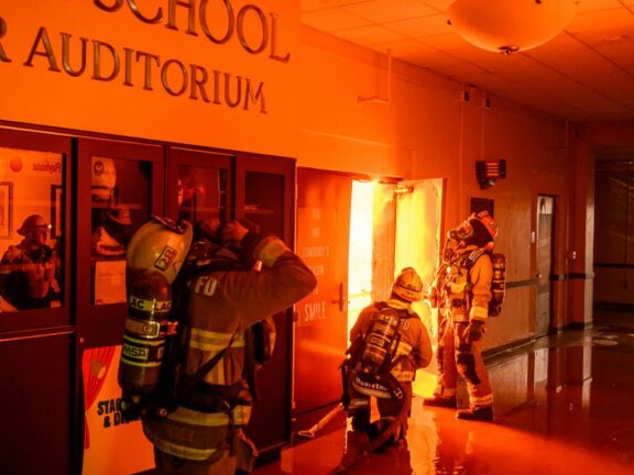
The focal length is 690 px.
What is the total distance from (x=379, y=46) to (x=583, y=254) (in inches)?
283

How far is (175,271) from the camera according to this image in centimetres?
306

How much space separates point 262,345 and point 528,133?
8.83 metres

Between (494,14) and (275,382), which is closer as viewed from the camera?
(494,14)

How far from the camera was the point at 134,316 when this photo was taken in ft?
9.61

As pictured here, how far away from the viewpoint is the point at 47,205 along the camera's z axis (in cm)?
389

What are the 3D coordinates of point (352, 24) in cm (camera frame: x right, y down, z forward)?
(34, -205, 666)

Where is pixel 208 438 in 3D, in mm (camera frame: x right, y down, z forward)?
(-483, 893, 3054)

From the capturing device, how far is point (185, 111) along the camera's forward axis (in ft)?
15.0

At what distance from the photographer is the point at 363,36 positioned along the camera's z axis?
7.08 m

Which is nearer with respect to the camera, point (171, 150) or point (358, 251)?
point (171, 150)

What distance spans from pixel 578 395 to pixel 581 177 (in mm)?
6124

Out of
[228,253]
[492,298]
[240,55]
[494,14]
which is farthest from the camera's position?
[492,298]

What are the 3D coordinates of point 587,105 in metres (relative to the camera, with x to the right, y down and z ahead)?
(4.19, -2.06, 10.82)

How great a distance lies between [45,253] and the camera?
3858mm

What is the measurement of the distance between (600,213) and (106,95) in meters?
15.1

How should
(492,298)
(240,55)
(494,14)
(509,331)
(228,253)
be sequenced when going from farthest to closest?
1. (509,331)
2. (492,298)
3. (240,55)
4. (494,14)
5. (228,253)

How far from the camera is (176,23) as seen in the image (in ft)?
14.7

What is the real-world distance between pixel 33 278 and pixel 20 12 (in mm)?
1437

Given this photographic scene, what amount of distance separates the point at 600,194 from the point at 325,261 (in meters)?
12.1

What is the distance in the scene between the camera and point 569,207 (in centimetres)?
1295

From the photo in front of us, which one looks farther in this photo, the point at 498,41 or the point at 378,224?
the point at 378,224

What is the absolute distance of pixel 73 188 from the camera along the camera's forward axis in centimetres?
385
